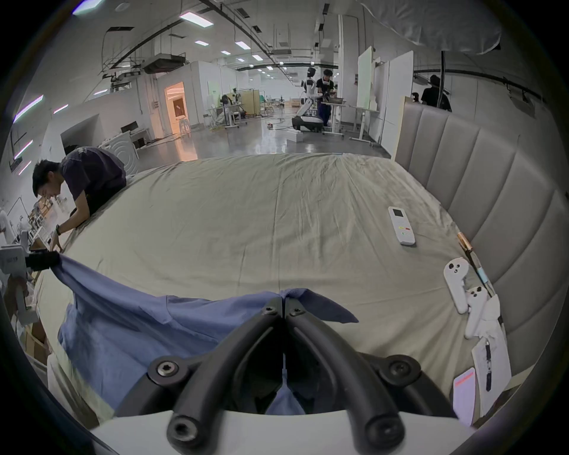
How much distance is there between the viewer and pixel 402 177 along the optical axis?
23.65 inches

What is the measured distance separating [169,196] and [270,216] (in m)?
0.432

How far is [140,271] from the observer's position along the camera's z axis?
294 millimetres

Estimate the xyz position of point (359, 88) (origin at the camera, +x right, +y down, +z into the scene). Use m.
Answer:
(1.715, -3.189, 2.732)

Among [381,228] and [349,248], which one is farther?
[381,228]

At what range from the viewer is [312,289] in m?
0.280

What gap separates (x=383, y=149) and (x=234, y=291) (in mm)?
3480

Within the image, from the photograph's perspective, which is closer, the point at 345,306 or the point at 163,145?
the point at 345,306

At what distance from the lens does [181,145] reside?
3.740 metres

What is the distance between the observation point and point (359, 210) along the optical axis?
17.23 inches

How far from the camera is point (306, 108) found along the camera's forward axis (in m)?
3.112

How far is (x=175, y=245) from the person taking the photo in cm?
35.8

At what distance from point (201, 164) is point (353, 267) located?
0.835 metres

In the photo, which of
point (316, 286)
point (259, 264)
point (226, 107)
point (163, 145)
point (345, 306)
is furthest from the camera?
point (226, 107)

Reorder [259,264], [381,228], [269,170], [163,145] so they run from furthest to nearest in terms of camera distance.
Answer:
[163,145]
[269,170]
[381,228]
[259,264]

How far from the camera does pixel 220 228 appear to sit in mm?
400

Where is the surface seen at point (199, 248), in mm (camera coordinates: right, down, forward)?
(-194, 48, 352)

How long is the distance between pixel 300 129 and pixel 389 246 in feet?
12.585

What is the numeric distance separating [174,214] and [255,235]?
29.6 centimetres

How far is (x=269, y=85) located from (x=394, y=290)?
716.9cm

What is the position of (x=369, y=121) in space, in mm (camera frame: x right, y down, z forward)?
(1956, -2432, 3049)

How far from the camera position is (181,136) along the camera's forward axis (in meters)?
4.663

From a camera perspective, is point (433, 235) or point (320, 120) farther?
point (320, 120)
